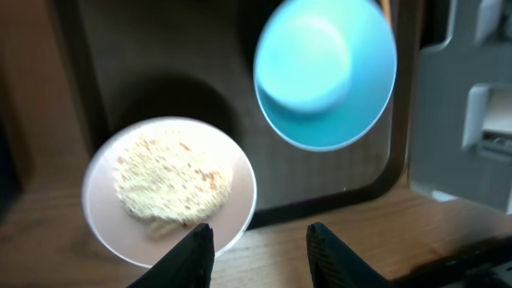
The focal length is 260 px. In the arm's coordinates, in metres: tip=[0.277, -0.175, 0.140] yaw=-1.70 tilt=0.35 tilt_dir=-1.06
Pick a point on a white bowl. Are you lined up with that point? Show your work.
White bowl: pixel (120, 231)
Going straight down, the gripper lands at: (211, 146)
Offset right in the image ≈ -0.074 m
Offset up in the image ≈ -0.060 m
Image right, in the arm's axes = (cos(yaw), sin(yaw)) = (cos(-1.70), sin(-1.70)) = (-0.129, -0.992)
Image up, in the arm's axes = (-sin(yaw), cos(yaw)) = (0.992, -0.129)
Move = offset right × image right + offset up × image up = -0.074 × (-0.129, -0.992) + (-0.060) × (0.992, -0.129) = (-0.050, 0.081) m
Goal = tip + move = (0.277, -0.175) + (-0.050, 0.081) = (0.227, -0.094) m
Length of the move = √((-0.050)² + 0.081²) = 0.095 m
Lined up (within 0.02 m)? 0.095 ≥ 0.02, so no
